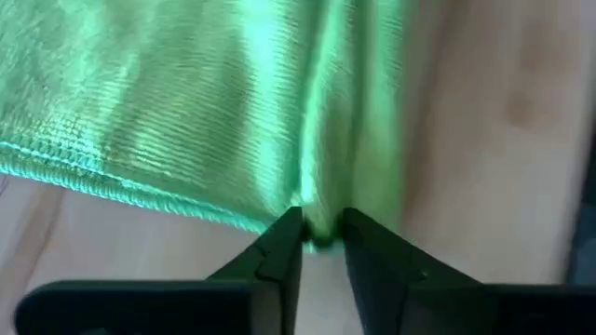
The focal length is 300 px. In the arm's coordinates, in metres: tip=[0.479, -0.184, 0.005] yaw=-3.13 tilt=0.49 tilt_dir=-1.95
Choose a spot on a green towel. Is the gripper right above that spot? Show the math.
Green towel: at (206, 108)
Where the gripper would land: (328, 222)
Offset right in the picture ≈ -0.045 m
Offset up in the picture ≈ 0.044 m
Picture right, in the arm's axes = (cos(yaw), sin(yaw)) = (cos(-3.13), sin(-3.13)) = (-1.000, -0.012)
Picture up, in the arm's axes = (-sin(yaw), cos(yaw)) = (0.012, -1.000)
Move = offset right * picture right + offset up * picture up = -0.045 * (-1.000, -0.012) + 0.044 * (0.012, -1.000) = (0.046, -0.043) m
Goal = tip + move = (0.479, -0.184) + (0.046, -0.043) = (0.525, -0.227) m
Length of the move = sqrt(0.046^2 + (-0.043)^2) = 0.063 m
Lined up (within 0.02 m)? 0.063 >= 0.02, so no
